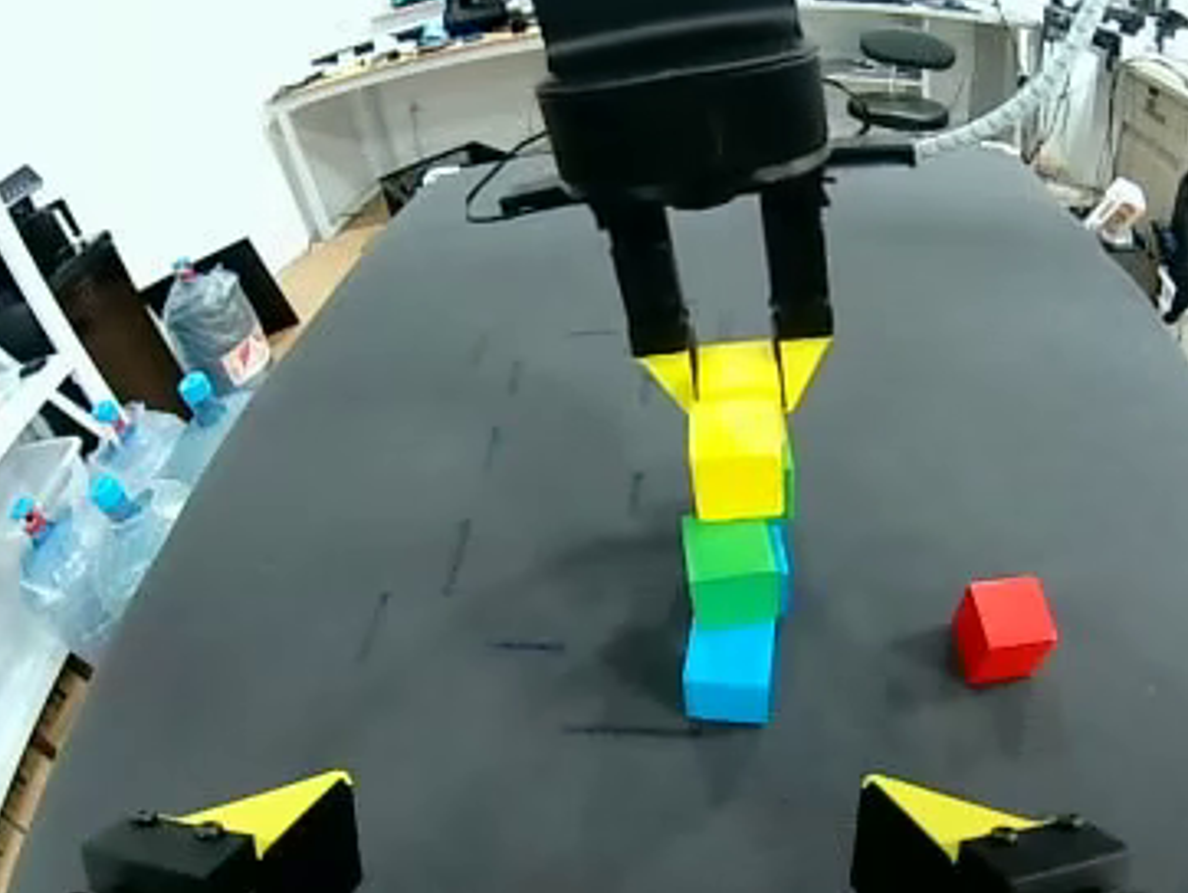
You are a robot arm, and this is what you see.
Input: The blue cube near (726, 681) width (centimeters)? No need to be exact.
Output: 3 centimetres
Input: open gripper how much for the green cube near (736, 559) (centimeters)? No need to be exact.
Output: 3 centimetres
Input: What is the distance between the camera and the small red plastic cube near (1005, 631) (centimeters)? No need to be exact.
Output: 22 centimetres
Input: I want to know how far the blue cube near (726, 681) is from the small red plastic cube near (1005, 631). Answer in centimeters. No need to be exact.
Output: 11 centimetres
